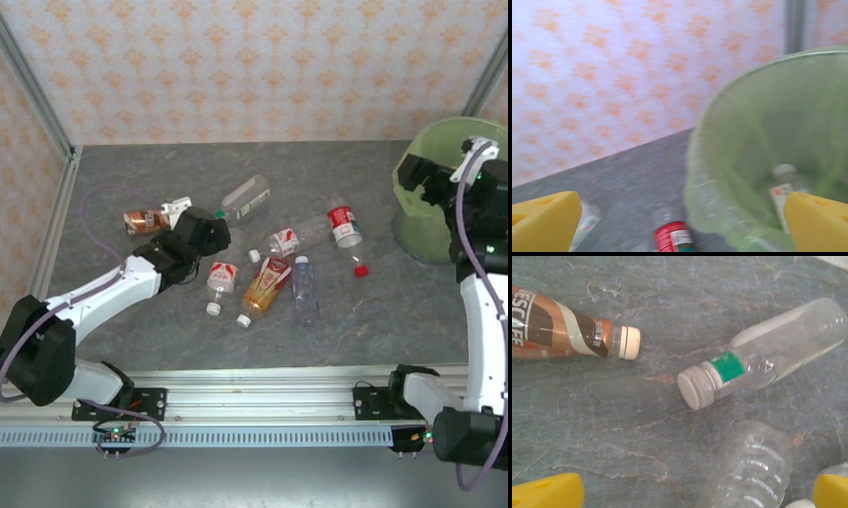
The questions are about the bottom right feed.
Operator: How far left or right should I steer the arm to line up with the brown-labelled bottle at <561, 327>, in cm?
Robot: left 11.6
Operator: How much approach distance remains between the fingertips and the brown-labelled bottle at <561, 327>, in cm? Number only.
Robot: 13.1
